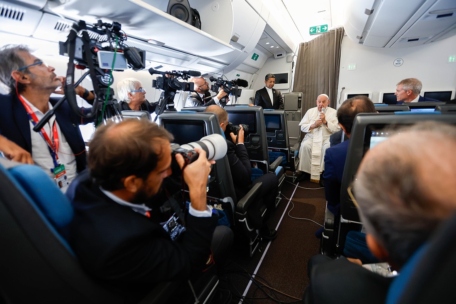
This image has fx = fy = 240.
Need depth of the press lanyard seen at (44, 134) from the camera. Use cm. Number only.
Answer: 119.7
